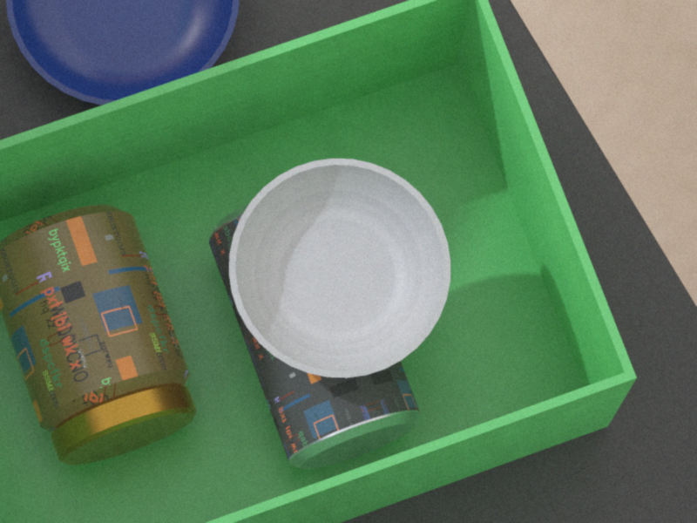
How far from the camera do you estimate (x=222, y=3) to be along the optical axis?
1472 mm

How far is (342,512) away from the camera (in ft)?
4.58

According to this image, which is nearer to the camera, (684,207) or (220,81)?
(220,81)

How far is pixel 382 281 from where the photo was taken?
1.38 m

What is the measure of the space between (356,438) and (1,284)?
0.18 meters

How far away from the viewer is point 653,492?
1436 mm

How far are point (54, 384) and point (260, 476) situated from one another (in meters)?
0.12

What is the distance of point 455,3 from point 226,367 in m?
0.21

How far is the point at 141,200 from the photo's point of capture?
1460mm

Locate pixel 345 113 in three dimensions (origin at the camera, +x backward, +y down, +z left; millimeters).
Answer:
(-1473, -73, 2)

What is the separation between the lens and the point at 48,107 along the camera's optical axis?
147.4cm

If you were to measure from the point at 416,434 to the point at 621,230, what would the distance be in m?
0.14

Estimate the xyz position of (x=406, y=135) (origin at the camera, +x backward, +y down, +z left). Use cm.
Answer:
(-147.1, -6.2, -2.9)

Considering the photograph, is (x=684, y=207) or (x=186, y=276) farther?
(x=684, y=207)

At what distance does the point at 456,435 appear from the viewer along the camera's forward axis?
1317mm

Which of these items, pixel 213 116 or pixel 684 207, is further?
pixel 684 207

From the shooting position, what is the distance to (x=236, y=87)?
1.38 metres

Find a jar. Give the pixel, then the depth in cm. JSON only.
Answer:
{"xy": [92, 334], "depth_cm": 136.8}
